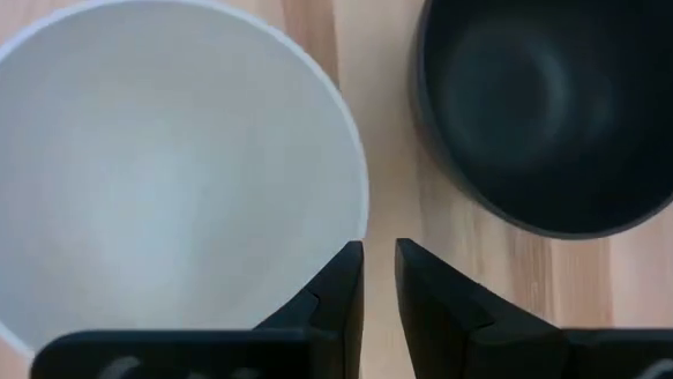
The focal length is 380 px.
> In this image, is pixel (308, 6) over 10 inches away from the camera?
No
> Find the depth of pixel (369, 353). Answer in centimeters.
The camera sees pixel (369, 353) at a depth of 22.6 centimeters.
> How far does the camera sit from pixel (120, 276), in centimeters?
The range from the camera to pixel (120, 276) is 18.0 centimeters.
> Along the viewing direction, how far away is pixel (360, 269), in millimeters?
Pixel (360, 269) sits 85 millimeters from the camera.
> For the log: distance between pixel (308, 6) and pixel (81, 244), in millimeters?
Straight-line distance, pixel (308, 6) to pixel (81, 244): 170 millimeters.
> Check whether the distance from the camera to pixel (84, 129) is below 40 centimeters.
Yes
